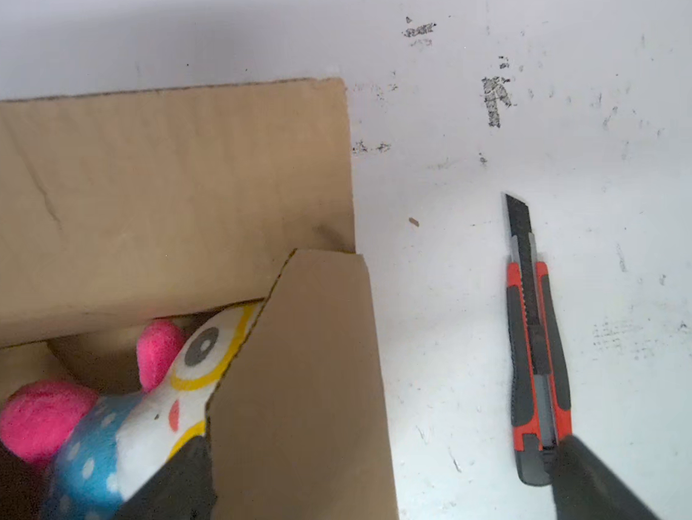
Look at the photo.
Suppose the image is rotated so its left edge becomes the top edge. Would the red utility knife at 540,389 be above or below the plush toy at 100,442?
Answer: Below.
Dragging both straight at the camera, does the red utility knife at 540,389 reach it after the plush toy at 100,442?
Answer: Yes.
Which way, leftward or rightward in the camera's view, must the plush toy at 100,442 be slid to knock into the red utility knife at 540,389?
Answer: Rightward.
